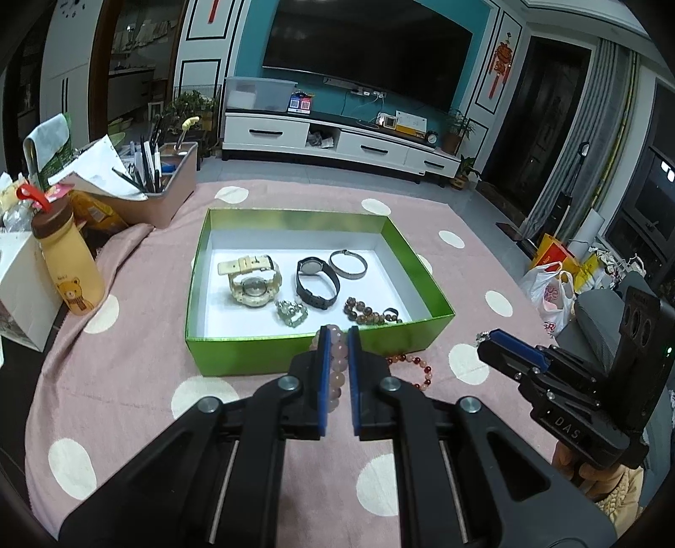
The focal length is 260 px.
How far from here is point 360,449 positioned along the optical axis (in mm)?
207

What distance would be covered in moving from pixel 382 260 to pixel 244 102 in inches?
65.02

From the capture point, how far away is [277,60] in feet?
4.694

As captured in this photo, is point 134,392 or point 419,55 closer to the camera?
point 134,392

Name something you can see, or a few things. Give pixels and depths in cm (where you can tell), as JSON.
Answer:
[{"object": "yellow bear bottle", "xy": [70, 261]}, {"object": "red bead bracelet", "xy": [415, 366]}, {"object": "pink bead bracelet", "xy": [338, 371]}, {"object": "grey bangle", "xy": [348, 263]}, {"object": "cream watch", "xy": [253, 282], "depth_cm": 31.3}, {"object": "black watch", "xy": [316, 282], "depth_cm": 36.5}]

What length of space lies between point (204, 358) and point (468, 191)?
9.897 ft

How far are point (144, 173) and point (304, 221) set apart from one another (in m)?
0.302

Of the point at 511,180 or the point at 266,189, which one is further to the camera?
the point at 511,180

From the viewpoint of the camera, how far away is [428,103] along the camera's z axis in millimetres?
1894

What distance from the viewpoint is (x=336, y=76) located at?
1617 mm

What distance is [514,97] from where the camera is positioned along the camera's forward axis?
74.26 inches

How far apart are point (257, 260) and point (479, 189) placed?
10.323ft

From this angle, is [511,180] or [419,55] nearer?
[419,55]

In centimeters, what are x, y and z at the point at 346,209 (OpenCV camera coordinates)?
(1.9, -12.5, 54.9)

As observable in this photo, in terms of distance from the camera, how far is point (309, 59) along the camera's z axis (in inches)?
58.33

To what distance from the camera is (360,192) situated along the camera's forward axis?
0.630 m

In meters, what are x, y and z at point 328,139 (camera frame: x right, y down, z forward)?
(-0.072, -0.986, 1.826)

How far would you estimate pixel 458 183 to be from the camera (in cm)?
241.4
